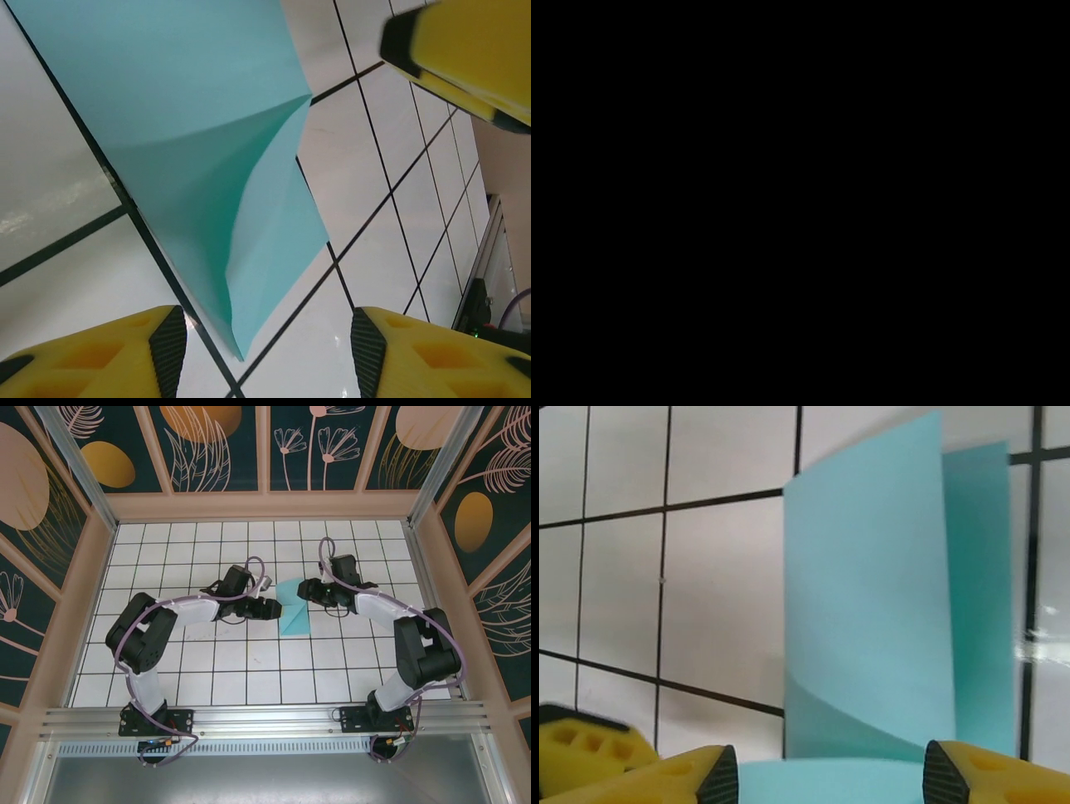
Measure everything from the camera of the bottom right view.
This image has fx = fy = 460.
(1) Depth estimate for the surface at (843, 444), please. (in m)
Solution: 0.187 m.
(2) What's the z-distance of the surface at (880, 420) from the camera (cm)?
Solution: 17.6 cm.
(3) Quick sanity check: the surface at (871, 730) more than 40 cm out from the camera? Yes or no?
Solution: No.
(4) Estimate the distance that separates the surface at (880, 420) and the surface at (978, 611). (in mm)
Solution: 83 mm.
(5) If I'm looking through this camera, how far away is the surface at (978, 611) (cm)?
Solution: 15.2 cm.
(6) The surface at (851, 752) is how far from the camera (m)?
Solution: 0.182 m.
